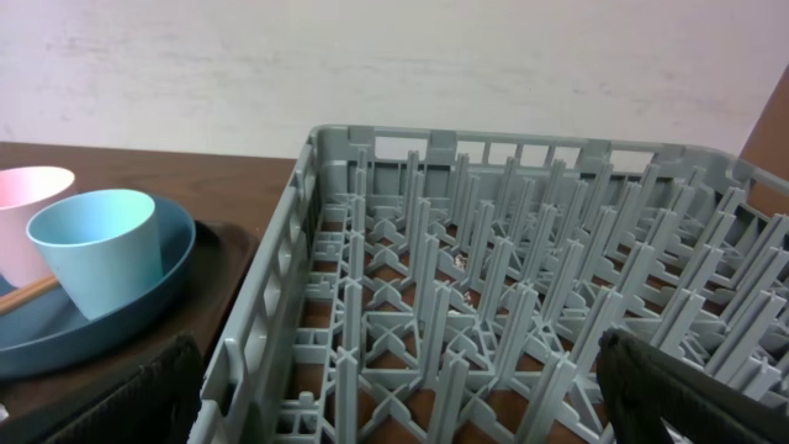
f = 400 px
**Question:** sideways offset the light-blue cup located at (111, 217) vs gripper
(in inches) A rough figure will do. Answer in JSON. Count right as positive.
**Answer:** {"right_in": -9}

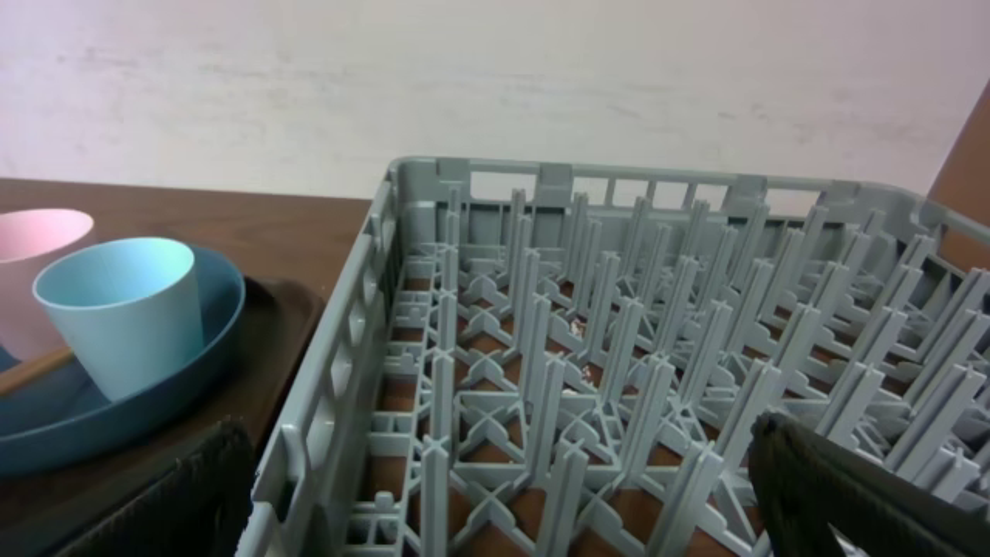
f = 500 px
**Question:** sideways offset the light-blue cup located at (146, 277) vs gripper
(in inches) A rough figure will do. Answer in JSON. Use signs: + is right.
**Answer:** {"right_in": -8}

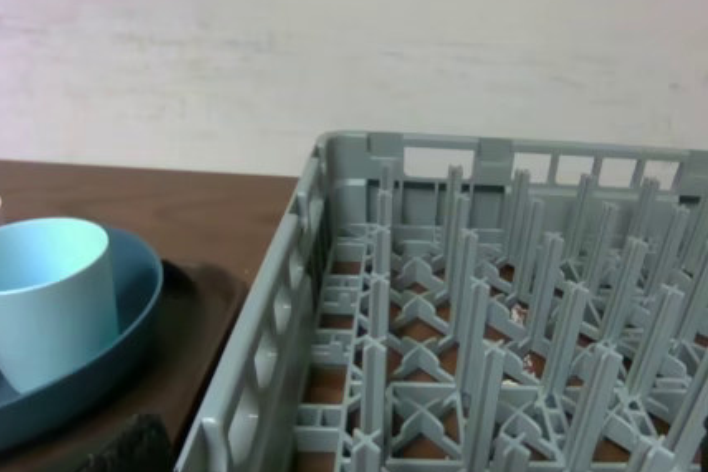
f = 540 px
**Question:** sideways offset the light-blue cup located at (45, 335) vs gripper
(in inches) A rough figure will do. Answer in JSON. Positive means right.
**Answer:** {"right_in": -8}

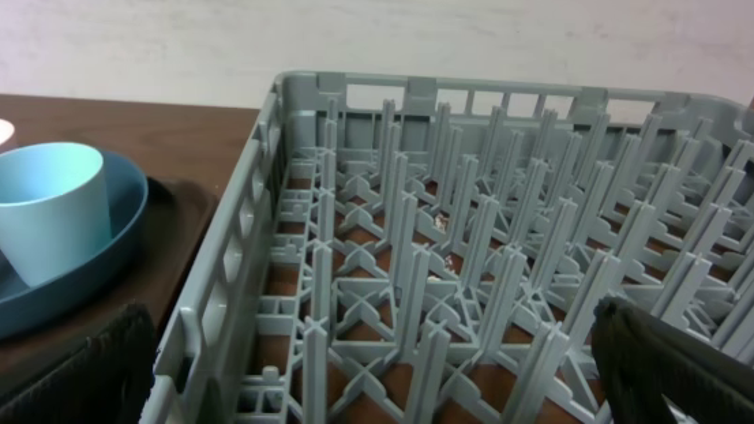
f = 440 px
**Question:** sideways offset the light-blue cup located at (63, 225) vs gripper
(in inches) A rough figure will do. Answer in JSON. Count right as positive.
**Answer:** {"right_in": -7}

